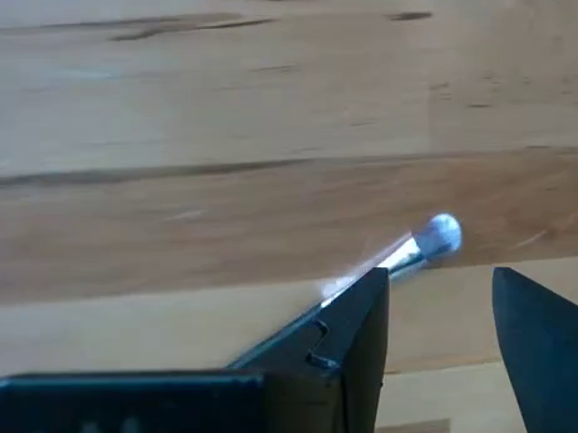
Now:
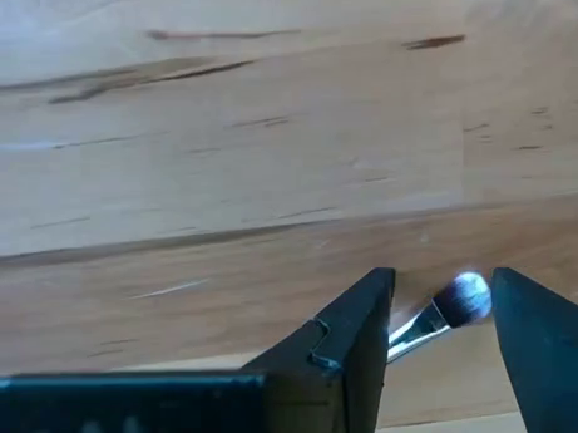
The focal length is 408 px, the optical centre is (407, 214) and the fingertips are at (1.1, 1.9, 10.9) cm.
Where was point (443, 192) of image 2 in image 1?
[413, 140]
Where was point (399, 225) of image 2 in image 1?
[377, 167]
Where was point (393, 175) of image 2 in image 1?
[373, 121]
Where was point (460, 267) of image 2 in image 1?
[431, 209]
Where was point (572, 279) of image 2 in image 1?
[517, 227]
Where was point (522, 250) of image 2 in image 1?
[478, 198]
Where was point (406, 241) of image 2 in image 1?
[384, 182]
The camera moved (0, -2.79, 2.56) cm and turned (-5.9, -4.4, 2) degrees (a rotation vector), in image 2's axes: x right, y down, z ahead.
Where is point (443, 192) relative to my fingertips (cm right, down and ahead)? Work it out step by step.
Same point in image 1: (413, 140)
Lens distortion: small
With the camera's turn undone = (413, 140) rotated by (5.9, 4.4, -2) degrees = (442, 94)
Shift in y = 94 − 192 = -98 px
Pixels from centre = 94 − 214 = -120 px
Depth = (focal length × move down − pixels from centre × move ahead) / shift = (408 × (-2.79) − (-120) × 2.56) / (-98) = (-1138.32 − (-307.2)) / (-98) = -831.12 / (-98) = 8.5 cm
Right of the camera = (x − centre x) × depth / focal length = (443 − 407) × 8.5 / 408 = 0.8 cm
Down from the camera = (y − centre y) × depth / focal length = (192 − 214) × 8.5 / 408 = -0.5 cm
Offset = (right, down, depth) − fingertips = (0.8, -0.5, 8.5) − (1.1, 1.9, 10.9) = (-0.3, -2.4, -2.4) cm
Is that point where the fingertips would close? no
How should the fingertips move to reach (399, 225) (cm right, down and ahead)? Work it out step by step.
Same point in image 1: (377, 167)
Lens distortion: small
With the camera's turn undone = (377, 167) rotated by (5.9, 4.4, -2) degrees = (406, 125)
Shift in y = 125 − 225 = -100 px
Pixels from centre = 125 − 214 = -89 px
Depth = (focal length × move down − pixels from centre × move ahead) / shift = (408 × (-2.79) − (-89) × 2.56) / (-100) = (-1138.32 − (-227.84)) / (-100) = -910.48 / (-100) = 9.1 cm
Right of the camera = (x − centre x) × depth / focal length = (399 − 407) × 9.1 / 408 = -0.2 cm
Down from the camera = (y − centre y) × depth / focal length = (225 − 214) × 9.1 / 408 = 0.2 cm
Offset = (right, down, depth) − fingertips = (-0.2, 0.2, 9.1) − (1.1, 1.9, 10.9) = (-1.3, -1.7, -1.8) cm
Is that point where the fingertips would close? no
